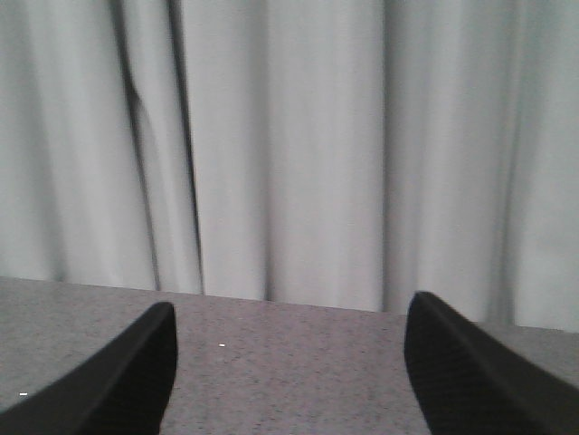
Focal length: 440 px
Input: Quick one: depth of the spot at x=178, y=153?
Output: 23.8 inches.
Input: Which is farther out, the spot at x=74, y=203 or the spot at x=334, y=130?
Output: The spot at x=74, y=203.
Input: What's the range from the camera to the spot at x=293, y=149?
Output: 23.6 inches.
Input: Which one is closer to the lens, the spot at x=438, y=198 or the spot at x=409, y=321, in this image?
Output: The spot at x=409, y=321.
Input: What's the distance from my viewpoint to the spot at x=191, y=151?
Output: 24.3 inches.
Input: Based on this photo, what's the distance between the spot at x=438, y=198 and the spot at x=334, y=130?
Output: 6.1 inches.
